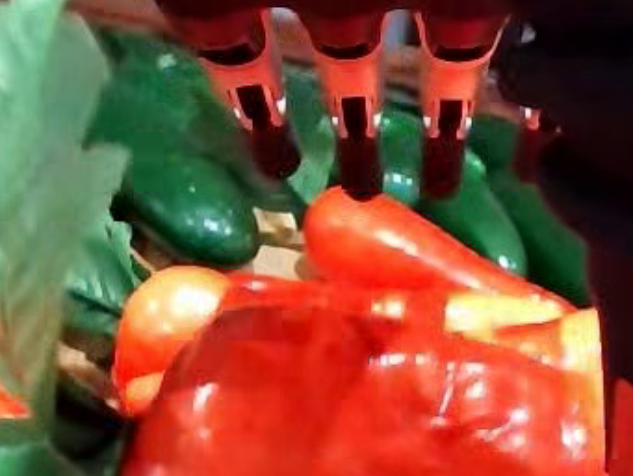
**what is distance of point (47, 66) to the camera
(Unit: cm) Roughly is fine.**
8 centimeters

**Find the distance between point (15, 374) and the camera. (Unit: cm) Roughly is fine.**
9 centimeters

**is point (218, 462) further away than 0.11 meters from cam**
nope

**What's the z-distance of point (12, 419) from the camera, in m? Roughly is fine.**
0.09 meters

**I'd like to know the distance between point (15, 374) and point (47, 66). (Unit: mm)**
42 millimeters

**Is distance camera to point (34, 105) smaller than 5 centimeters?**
nope

